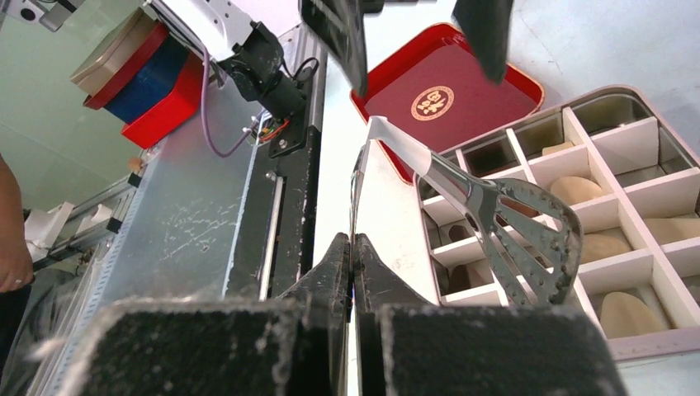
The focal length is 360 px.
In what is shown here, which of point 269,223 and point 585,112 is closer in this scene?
point 585,112

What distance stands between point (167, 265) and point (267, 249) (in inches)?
8.76

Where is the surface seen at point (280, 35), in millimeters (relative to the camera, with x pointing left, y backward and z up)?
(171, -828, 383)

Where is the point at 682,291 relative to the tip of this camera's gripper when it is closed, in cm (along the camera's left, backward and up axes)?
(-18.0, -4.3, -3.3)

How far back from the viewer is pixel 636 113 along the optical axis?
266 mm

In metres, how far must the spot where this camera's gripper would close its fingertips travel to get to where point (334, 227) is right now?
0.280

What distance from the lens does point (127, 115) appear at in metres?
0.848

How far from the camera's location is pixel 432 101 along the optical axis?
0.446m

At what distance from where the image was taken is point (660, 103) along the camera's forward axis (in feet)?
0.988

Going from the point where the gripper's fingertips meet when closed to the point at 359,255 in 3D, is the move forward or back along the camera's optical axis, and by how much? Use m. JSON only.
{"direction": "back", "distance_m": 0.034}

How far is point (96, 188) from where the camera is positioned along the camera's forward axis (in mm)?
1576

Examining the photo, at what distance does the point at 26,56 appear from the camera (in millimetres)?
1240

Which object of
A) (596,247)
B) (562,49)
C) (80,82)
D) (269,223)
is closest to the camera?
(596,247)

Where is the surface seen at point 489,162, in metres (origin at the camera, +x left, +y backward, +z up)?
(-0.126, -0.328, 0.034)

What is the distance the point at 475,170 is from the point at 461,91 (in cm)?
14.2

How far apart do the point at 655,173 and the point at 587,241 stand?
80 mm

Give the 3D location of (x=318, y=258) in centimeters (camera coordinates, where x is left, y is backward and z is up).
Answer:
(4.1, -41.7, -7.0)

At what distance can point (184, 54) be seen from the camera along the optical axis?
34.19 inches

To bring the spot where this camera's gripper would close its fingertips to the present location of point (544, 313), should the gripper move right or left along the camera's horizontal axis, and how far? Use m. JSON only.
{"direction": "right", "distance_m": 0.019}

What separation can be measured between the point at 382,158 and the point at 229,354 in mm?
422

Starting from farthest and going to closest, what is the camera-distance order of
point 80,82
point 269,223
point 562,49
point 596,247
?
1. point 80,82
2. point 269,223
3. point 562,49
4. point 596,247

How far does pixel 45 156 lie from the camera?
56.14 inches

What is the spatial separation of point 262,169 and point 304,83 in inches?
7.08

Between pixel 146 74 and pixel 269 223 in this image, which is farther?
pixel 146 74

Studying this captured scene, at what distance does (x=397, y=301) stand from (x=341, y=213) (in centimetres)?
35.7

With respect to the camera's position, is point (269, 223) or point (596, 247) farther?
point (269, 223)

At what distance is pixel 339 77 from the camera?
600 mm
